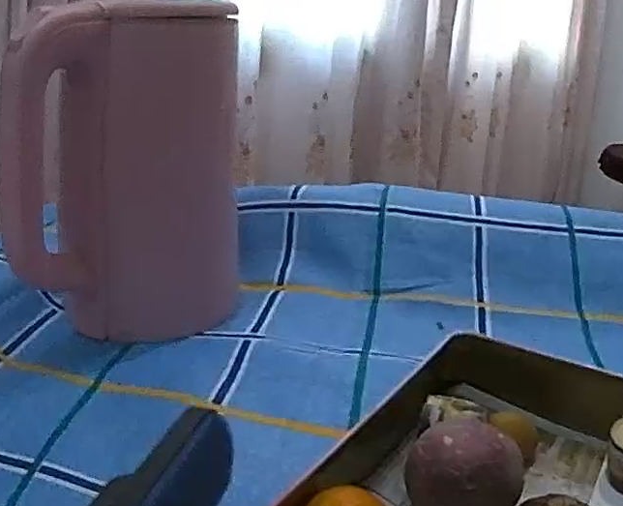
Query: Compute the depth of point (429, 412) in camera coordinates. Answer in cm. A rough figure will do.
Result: Looks like 27 cm.
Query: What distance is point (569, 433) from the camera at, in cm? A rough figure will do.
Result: Roughly 29 cm.
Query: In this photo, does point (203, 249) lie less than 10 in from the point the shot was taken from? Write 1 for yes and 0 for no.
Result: 0
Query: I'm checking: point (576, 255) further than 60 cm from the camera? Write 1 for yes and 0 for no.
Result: 0
